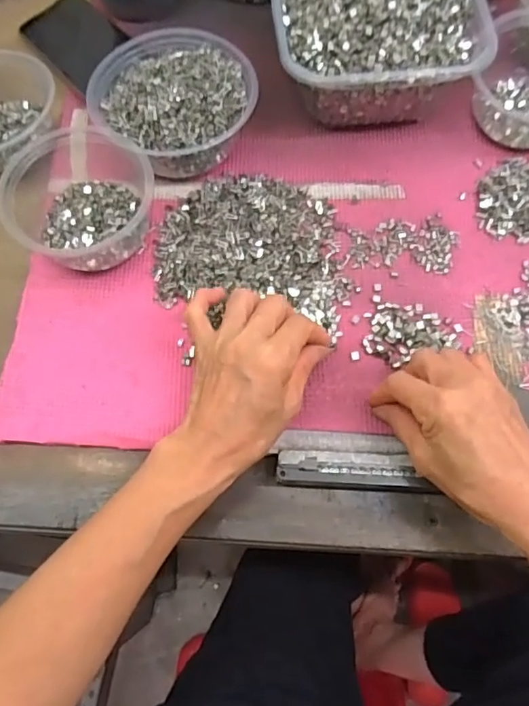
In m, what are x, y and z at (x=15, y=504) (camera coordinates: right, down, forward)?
(-0.180, 0.109, 0.386)

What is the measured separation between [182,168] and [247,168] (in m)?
0.059

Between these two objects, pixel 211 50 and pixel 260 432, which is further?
pixel 211 50

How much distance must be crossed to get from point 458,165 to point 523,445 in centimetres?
27.5

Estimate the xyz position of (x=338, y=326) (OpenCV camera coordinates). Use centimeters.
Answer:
(5.8, -2.1, 41.9)

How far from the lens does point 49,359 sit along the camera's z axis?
41.3 cm

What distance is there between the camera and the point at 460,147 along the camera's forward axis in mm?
482

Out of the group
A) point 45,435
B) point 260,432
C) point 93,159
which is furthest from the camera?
point 93,159

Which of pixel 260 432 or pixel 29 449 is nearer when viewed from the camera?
pixel 260 432

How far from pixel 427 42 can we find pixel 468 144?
0.316ft

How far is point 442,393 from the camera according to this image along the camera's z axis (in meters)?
0.314

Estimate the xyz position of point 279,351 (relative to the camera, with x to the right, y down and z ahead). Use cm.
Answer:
(1.0, -0.1, 33.3)

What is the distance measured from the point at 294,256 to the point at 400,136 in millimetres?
164

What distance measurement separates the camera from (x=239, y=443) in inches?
13.09

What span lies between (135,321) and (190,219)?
10.0 cm

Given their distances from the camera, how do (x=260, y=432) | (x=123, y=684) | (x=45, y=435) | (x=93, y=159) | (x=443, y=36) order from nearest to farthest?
(x=260, y=432) → (x=45, y=435) → (x=443, y=36) → (x=93, y=159) → (x=123, y=684)

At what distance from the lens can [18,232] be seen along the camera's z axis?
402mm

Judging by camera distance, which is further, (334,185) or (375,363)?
(334,185)

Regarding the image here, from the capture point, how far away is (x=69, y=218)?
1.427ft

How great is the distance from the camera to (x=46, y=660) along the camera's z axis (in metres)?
0.284

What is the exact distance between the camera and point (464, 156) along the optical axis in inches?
18.86

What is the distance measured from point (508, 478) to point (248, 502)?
0.176 m

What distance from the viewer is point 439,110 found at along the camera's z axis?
49.2 centimetres
